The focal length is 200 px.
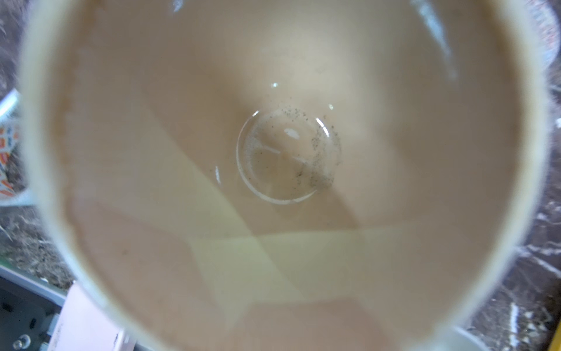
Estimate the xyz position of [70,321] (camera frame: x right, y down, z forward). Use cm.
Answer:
(-19.9, 13.1, 18.8)

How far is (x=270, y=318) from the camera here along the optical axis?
0.220 feet

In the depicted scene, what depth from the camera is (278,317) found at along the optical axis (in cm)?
6.5

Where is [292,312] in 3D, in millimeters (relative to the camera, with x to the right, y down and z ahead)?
(5, 45, 69)

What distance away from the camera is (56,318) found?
0.721 feet

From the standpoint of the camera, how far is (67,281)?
226mm

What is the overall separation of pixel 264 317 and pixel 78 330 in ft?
0.787

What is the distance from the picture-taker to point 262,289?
7.3cm

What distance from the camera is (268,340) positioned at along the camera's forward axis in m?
0.060

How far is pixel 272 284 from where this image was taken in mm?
76

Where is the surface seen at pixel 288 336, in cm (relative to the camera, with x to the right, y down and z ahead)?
(0.3, 4.6, 6.1)

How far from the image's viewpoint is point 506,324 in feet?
0.652

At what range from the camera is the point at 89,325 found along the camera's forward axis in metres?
0.188
